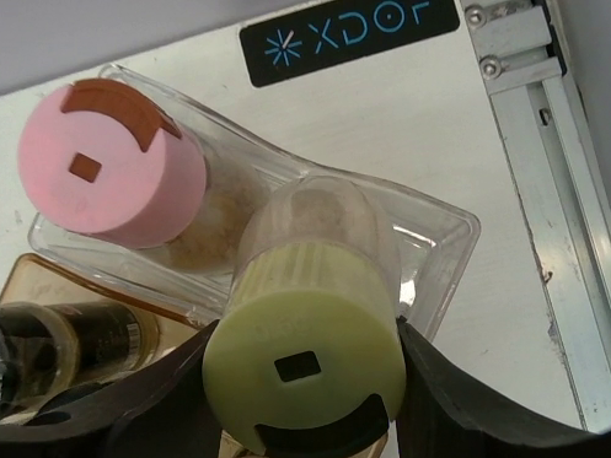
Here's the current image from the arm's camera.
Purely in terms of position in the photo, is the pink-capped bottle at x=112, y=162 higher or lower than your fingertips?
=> higher
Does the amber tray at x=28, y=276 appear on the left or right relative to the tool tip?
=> left
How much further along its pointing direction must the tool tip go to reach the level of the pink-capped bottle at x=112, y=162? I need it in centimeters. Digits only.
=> 3.3
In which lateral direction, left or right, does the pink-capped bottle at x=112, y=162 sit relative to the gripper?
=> left
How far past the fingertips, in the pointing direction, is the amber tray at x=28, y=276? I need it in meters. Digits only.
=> 0.039
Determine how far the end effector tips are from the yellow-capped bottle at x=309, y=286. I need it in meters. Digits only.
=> 0.047
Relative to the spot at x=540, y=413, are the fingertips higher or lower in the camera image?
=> higher
